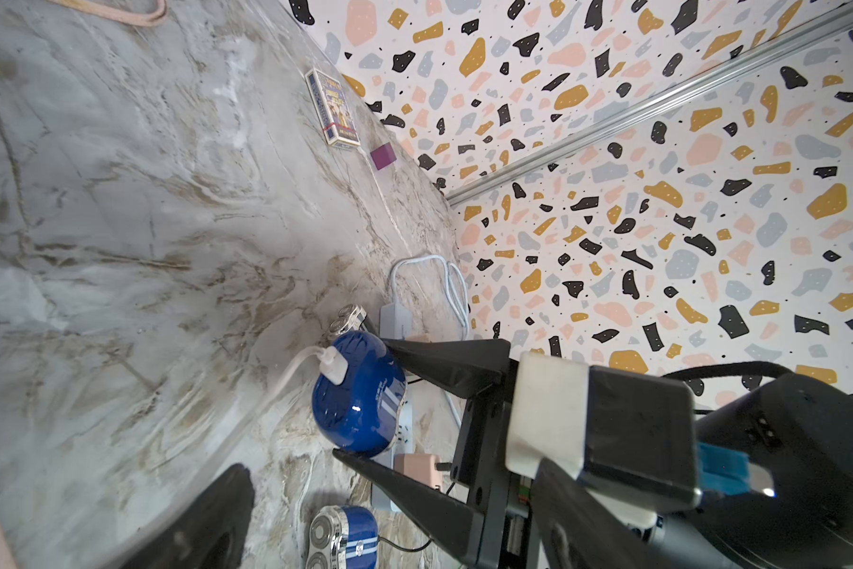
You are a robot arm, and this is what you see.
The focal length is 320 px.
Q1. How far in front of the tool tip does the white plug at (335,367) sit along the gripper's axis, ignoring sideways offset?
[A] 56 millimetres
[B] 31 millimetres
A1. A

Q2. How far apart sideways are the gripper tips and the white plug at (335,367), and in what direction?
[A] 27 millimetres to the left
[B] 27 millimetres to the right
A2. A

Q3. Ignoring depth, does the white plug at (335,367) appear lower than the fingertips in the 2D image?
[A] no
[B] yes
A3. A

